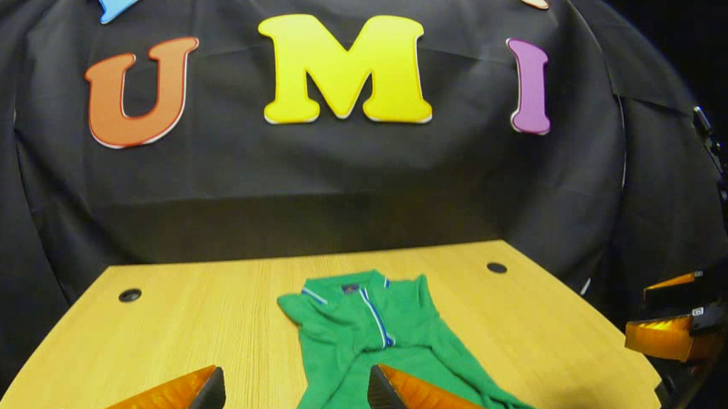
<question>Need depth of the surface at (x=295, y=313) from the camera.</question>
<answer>The depth is 350 millimetres.</answer>
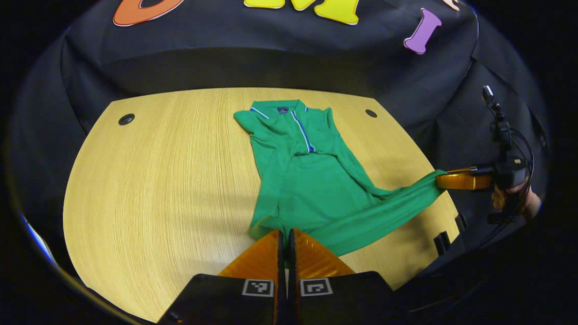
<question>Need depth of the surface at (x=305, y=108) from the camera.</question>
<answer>The depth is 382 millimetres.</answer>
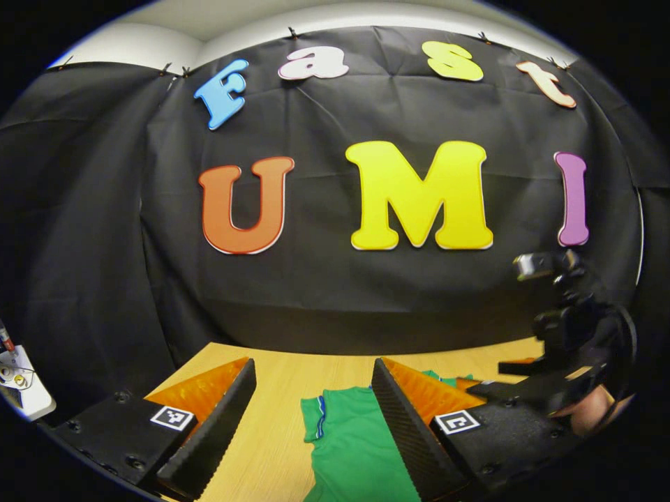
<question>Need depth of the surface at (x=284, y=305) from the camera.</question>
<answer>The depth is 496 millimetres.</answer>
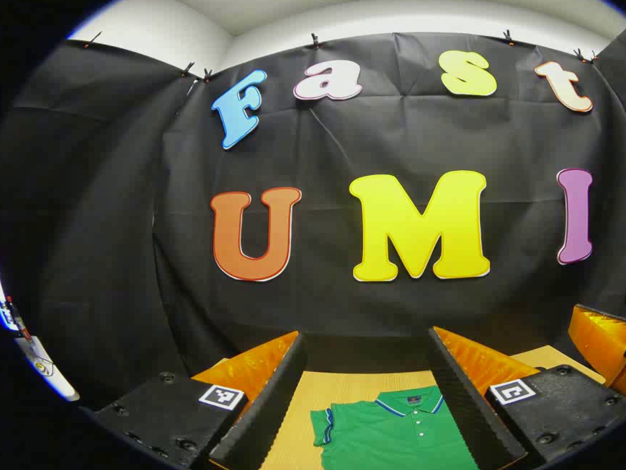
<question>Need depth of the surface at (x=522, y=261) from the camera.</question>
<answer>The depth is 382 millimetres.</answer>
